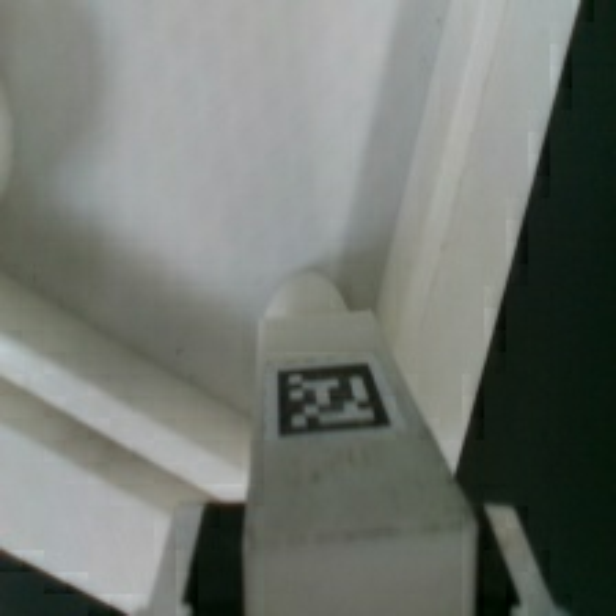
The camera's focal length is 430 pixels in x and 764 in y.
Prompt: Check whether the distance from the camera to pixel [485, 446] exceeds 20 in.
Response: No

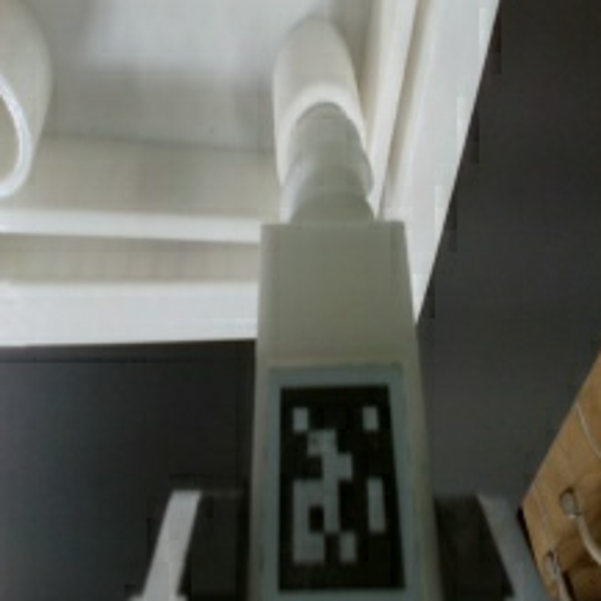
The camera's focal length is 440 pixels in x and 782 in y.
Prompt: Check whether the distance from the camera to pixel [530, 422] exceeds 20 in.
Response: No

